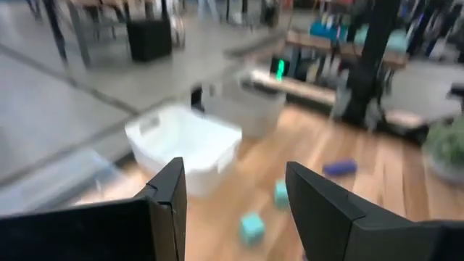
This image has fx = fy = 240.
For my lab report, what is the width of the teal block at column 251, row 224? 3.7 cm.
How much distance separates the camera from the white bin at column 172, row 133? 55.6 cm.
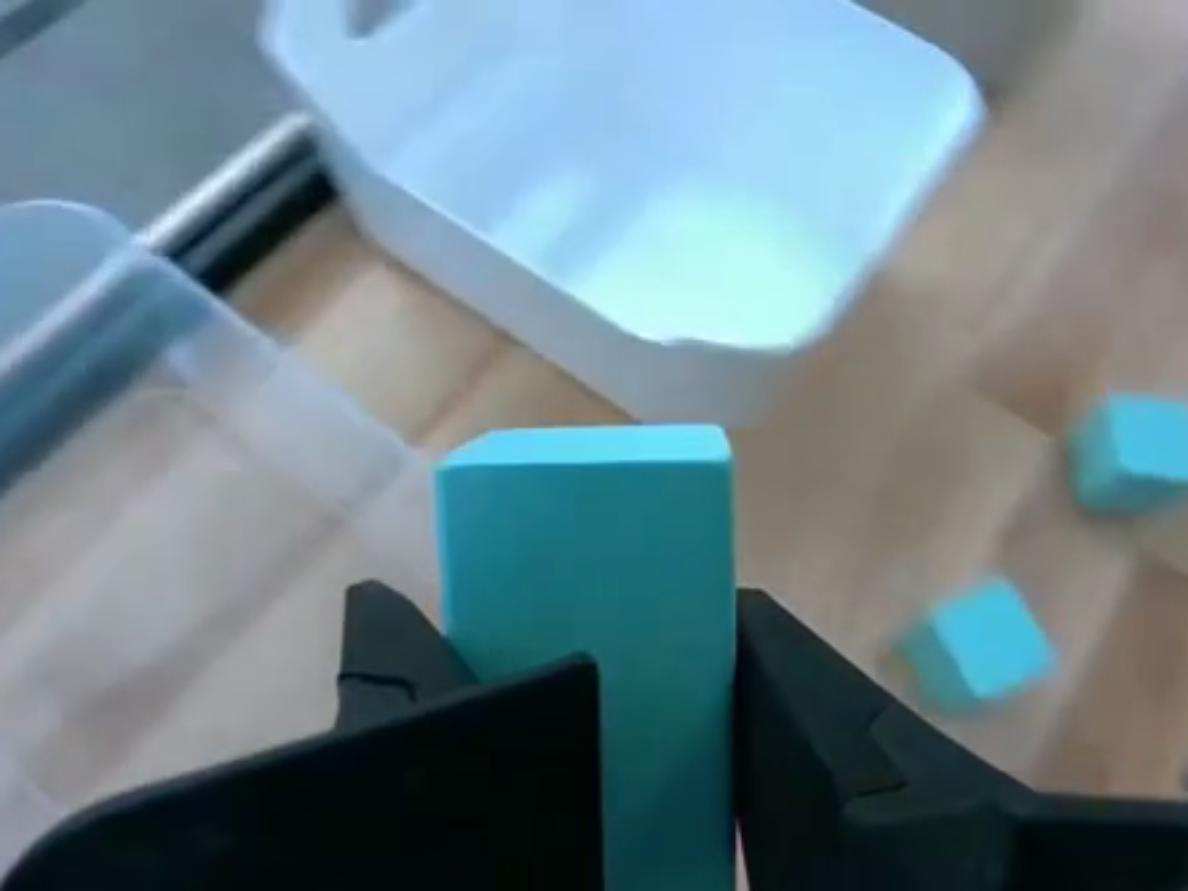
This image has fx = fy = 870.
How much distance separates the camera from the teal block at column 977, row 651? 25.4 cm.
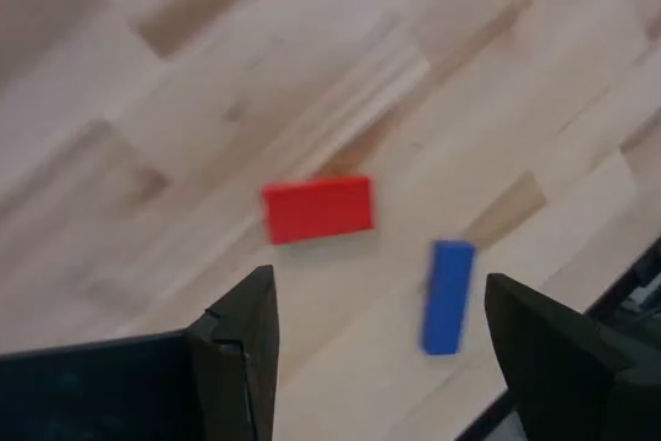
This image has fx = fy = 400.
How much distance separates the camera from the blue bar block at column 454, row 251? 26.1 cm.
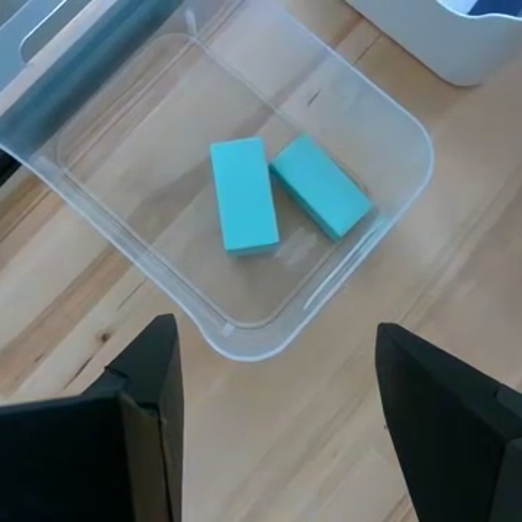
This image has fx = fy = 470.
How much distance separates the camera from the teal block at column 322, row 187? 27.5 cm.
